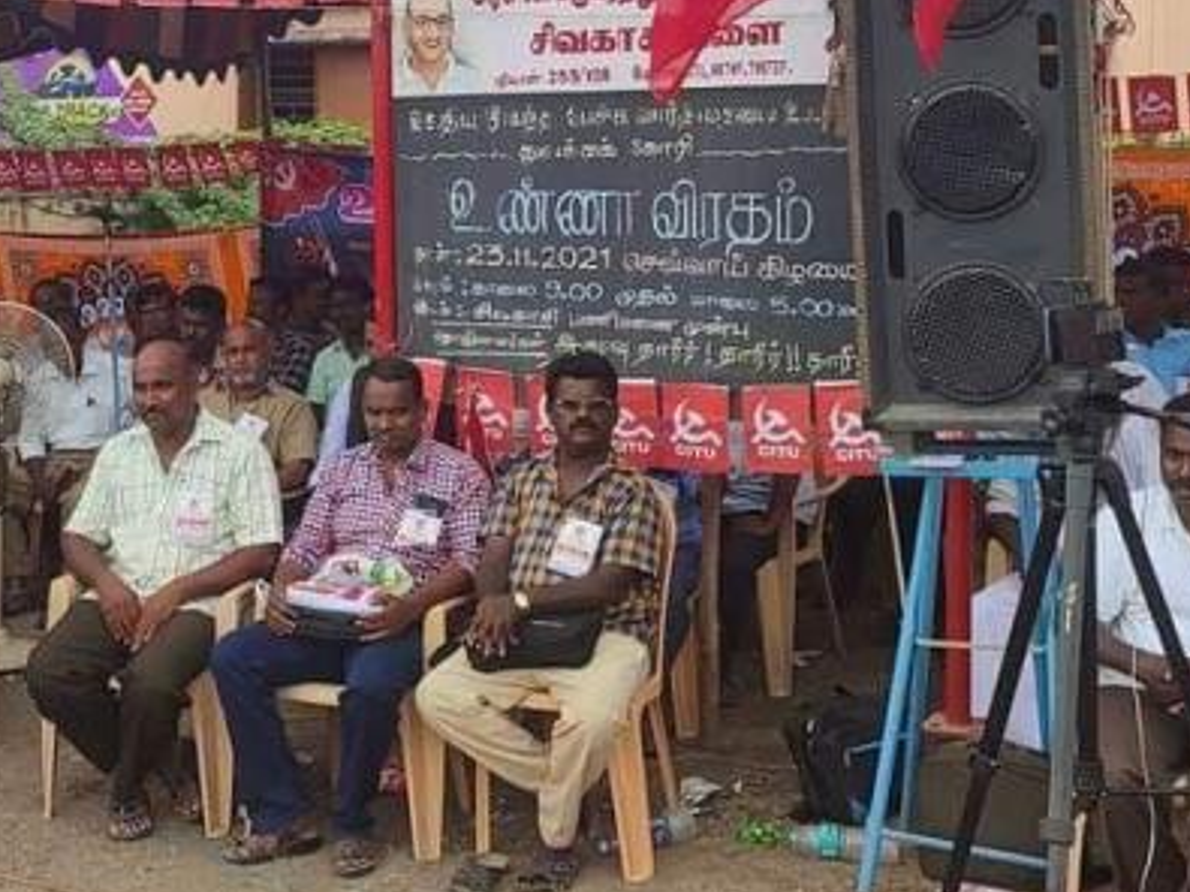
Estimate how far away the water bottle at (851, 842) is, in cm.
472.3
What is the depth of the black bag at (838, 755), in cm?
485.5
